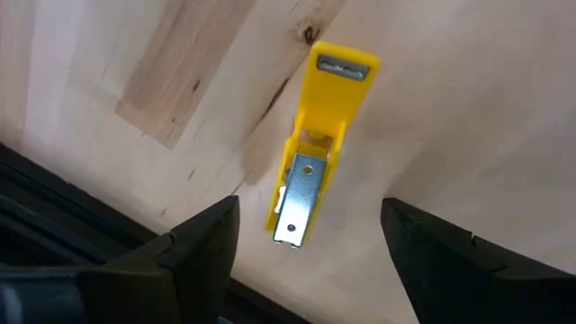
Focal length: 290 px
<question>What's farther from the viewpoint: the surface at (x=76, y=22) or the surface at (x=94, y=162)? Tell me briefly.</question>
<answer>The surface at (x=94, y=162) is further away.</answer>
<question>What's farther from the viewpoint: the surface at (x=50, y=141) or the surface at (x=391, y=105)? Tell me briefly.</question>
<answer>The surface at (x=50, y=141) is further away.</answer>
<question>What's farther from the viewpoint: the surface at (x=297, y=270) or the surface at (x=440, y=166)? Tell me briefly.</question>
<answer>The surface at (x=297, y=270) is further away.</answer>
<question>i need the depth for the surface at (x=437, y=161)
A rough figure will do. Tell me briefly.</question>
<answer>Estimated at 98 mm.</answer>
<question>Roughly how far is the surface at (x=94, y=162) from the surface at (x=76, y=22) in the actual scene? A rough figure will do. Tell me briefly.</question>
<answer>Approximately 59 mm.</answer>
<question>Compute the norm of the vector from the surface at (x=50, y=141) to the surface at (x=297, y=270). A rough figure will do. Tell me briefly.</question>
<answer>Roughly 126 mm.</answer>
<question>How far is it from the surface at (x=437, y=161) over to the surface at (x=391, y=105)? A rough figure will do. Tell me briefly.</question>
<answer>Around 26 mm.</answer>
